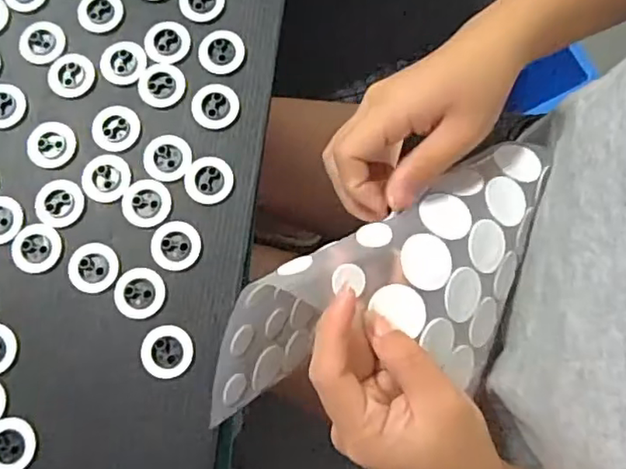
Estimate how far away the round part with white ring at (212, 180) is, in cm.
35.2
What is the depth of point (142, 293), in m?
0.335
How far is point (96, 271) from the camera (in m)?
0.338
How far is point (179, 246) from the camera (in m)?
0.341
